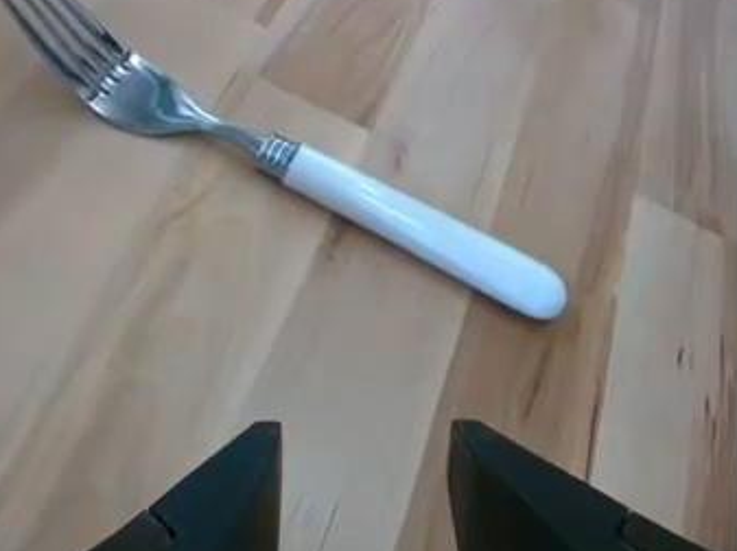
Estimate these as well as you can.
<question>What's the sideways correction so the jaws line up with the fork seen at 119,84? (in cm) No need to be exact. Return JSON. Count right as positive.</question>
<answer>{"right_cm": -6}</answer>
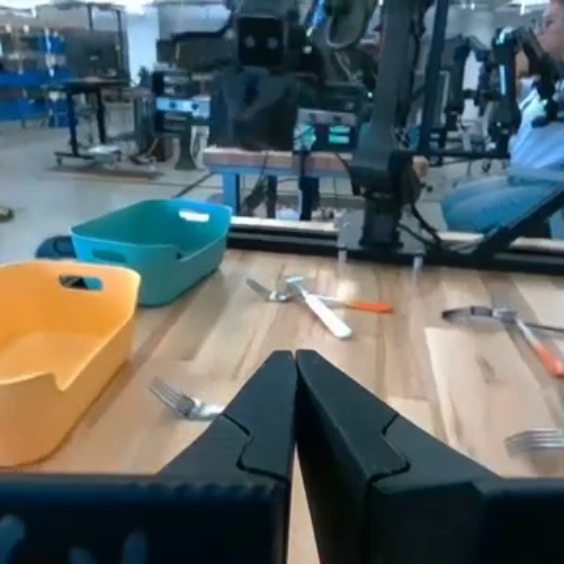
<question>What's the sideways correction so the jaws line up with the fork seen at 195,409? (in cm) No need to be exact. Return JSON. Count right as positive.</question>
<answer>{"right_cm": -6}</answer>
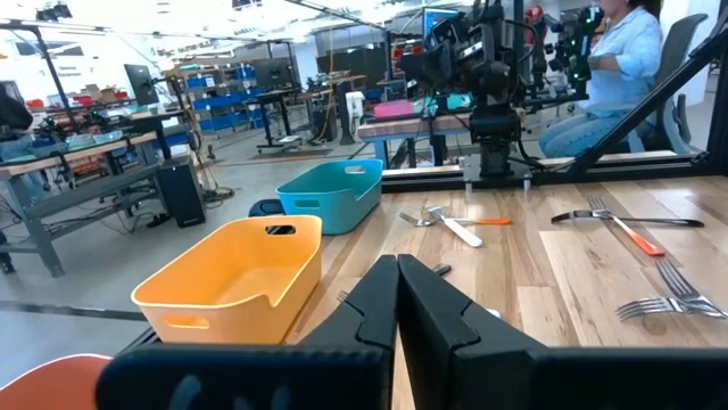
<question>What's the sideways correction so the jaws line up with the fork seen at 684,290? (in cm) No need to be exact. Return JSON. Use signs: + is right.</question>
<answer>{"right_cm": 30}</answer>
